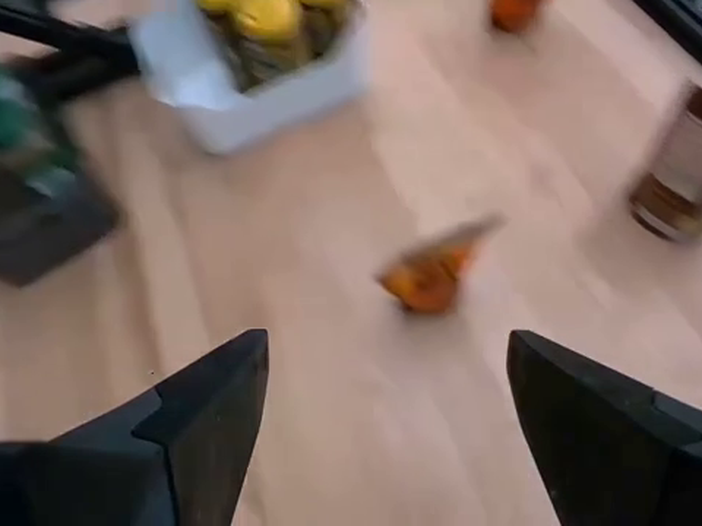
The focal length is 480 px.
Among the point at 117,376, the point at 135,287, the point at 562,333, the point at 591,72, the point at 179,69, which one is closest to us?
the point at 562,333

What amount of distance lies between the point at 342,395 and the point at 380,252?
0.120 meters

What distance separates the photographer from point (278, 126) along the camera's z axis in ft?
1.505

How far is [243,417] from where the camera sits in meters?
0.087

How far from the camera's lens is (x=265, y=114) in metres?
0.438

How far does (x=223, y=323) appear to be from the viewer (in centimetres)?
38.8

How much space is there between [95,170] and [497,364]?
1.398 feet

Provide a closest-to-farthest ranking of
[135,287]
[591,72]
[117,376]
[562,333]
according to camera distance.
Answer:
[562,333], [117,376], [135,287], [591,72]

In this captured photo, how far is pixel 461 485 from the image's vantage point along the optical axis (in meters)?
0.315

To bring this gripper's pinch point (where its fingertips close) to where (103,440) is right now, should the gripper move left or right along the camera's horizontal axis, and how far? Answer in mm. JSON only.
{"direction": "left", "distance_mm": 39}

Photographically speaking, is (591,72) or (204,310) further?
(591,72)

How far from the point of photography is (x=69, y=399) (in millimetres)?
377

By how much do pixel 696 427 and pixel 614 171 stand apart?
0.389 meters

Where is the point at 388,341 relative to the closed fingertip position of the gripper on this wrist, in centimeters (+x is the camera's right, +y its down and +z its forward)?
(2.0, 4.1, 25.4)

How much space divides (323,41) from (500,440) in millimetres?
354

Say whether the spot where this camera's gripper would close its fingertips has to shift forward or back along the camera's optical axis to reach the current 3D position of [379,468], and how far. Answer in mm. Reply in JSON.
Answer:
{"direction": "forward", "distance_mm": 217}

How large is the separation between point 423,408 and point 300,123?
291 millimetres

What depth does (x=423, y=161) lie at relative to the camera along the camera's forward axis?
428 millimetres

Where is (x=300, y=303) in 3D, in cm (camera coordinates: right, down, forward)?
(-4.1, 3.3, 38.6)

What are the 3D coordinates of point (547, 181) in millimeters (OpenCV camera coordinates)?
(166, -68, 403)

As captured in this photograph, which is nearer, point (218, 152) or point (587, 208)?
point (587, 208)

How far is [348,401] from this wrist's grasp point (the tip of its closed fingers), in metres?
0.253

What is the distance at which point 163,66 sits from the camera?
18.35 inches

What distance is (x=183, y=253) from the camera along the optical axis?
16.59 inches

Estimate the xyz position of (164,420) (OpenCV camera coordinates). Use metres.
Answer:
(-0.025, 0.021, 0.064)

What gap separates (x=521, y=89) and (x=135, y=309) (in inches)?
15.84

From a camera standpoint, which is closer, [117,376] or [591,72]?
[117,376]
